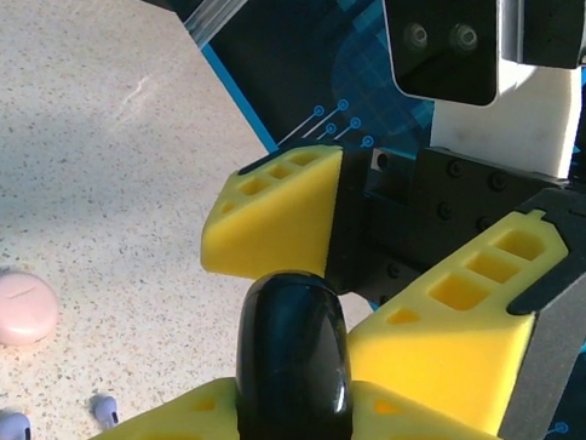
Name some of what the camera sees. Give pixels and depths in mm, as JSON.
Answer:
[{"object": "glossy black rounded charging case", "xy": [291, 394], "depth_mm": 71}, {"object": "pale pink round case", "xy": [16, 306], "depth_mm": 289}]

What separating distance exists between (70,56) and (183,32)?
12.19 inches

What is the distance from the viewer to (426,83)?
159 mm

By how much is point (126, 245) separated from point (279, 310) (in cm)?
37.0

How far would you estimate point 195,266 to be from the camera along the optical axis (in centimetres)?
47.6

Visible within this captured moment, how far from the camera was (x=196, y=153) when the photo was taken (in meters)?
0.601

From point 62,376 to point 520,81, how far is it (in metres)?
0.312

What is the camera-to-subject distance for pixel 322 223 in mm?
179

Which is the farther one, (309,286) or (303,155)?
(303,155)

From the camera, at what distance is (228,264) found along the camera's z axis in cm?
15.6

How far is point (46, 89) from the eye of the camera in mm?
455

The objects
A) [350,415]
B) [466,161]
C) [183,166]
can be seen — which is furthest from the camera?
[183,166]

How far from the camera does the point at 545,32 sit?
13.4 centimetres

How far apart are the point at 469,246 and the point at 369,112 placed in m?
0.677

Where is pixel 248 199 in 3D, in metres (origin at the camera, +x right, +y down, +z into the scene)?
(-0.015, -0.007, 0.157)

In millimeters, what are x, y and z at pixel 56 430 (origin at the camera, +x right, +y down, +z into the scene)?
(-147, 131, 285)

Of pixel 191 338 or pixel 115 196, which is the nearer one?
pixel 191 338

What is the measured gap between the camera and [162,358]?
379 mm
